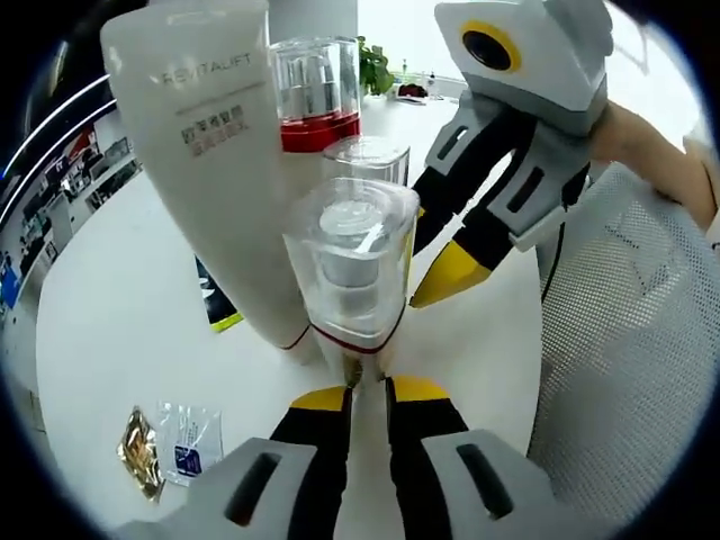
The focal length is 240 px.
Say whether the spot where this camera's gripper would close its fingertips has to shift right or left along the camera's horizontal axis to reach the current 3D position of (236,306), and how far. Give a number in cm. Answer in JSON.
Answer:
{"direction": "left", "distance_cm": 5.1}

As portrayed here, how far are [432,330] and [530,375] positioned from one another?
0.281 feet

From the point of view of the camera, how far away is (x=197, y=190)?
48mm

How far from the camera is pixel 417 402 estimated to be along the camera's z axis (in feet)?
0.256

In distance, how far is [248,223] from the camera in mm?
67

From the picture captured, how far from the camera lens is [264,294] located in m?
0.088

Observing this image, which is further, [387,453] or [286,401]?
[286,401]

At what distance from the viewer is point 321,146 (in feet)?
0.275

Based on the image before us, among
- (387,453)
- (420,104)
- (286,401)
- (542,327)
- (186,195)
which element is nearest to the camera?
(186,195)

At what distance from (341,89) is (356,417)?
17.0cm

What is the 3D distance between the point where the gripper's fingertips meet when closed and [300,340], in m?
0.035

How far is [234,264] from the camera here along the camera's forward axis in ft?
0.234

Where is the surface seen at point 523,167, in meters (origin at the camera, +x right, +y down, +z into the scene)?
(0.075, -0.048, 0.087)

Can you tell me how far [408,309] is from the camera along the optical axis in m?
0.172

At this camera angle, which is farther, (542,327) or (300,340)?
(542,327)

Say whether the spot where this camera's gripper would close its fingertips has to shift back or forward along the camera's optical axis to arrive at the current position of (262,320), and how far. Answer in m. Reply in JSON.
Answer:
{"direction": "back", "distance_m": 0.027}

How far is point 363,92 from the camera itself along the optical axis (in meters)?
0.777

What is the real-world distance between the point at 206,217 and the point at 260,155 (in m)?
0.026

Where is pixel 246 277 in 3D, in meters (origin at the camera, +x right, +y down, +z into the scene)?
(-0.042, 0.003, 0.078)

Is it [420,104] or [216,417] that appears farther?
[420,104]

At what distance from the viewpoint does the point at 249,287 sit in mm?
81

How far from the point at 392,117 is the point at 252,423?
759 mm

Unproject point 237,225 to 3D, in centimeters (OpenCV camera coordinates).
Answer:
(-3.9, -1.3, 6.4)

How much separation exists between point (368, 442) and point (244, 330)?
0.118 metres

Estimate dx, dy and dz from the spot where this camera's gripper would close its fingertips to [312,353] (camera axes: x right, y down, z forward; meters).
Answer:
(-0.031, 0.003, 0.016)

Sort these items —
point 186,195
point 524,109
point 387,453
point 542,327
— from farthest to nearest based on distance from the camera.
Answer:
point 542,327 > point 387,453 > point 524,109 > point 186,195

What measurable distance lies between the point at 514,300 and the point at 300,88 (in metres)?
0.209
